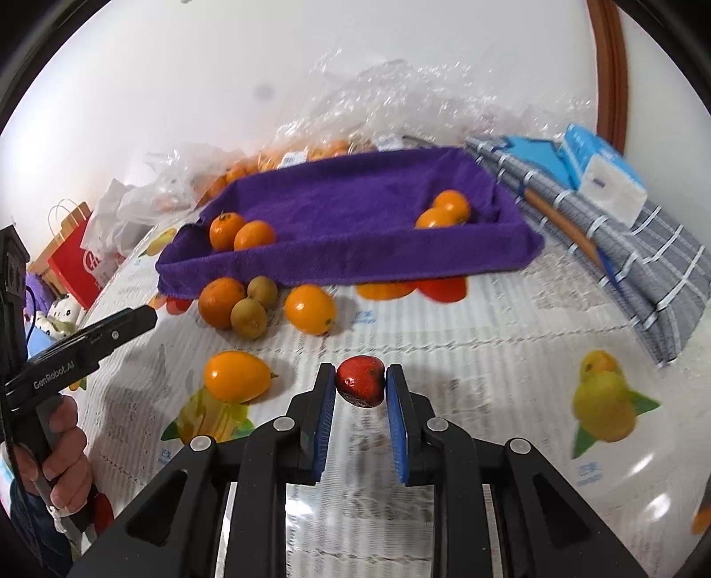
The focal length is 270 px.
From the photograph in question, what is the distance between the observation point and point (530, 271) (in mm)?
186

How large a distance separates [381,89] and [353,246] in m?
0.38

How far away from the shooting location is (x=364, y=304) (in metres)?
0.19

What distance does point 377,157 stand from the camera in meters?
0.33

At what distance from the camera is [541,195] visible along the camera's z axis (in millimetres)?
200

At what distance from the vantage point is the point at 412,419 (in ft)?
0.27

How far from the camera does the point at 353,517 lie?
0.10 meters

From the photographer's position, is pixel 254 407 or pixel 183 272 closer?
pixel 254 407

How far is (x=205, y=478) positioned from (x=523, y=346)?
6.74 inches

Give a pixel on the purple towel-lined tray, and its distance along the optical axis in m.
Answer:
[355,262], 0.194 m

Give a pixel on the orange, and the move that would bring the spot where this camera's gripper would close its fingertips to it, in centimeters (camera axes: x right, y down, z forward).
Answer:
(309,308), offset (-3.3, -3.3, 3.7)

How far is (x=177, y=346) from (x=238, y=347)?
68 millimetres

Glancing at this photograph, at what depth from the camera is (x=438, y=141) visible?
343 mm

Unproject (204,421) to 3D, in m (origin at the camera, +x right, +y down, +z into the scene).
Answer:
(-0.100, 0.075, 0.141)

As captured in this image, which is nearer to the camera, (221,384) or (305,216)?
(221,384)

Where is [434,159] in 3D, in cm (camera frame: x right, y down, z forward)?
(9.3, -18.3, 30.8)

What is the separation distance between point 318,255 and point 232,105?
19.05 inches

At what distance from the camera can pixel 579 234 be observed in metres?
0.17

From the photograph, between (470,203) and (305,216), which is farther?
(305,216)
